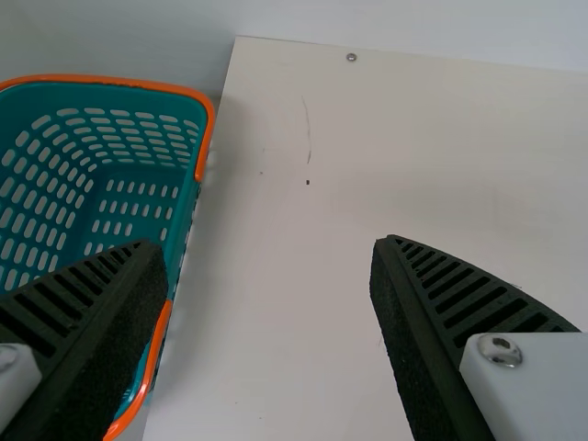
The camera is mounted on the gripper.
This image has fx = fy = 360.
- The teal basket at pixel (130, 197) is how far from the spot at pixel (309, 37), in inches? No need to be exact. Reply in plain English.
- The segment joining the spot at pixel (309, 37) and the teal basket at pixel (130, 197) has a length of 13 inches.
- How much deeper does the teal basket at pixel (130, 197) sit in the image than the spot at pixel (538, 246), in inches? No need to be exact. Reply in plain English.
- From the viewpoint, the teal basket at pixel (130, 197) is farther than the spot at pixel (538, 246) by approximately 5 inches.
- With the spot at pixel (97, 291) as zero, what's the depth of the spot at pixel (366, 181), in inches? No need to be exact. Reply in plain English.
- The spot at pixel (366, 181) is more remote from the camera than the spot at pixel (97, 291) by 13 inches.
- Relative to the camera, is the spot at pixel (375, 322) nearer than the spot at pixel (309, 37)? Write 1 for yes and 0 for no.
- 1
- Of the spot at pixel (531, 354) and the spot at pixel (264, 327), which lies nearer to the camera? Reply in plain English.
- Comparing how far the spot at pixel (531, 354) and the spot at pixel (264, 327) are from the camera, the nearer is the spot at pixel (531, 354).
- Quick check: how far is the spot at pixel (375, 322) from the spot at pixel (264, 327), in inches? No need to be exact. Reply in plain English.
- The spot at pixel (264, 327) lies at a distance from the spot at pixel (375, 322) of about 4 inches.
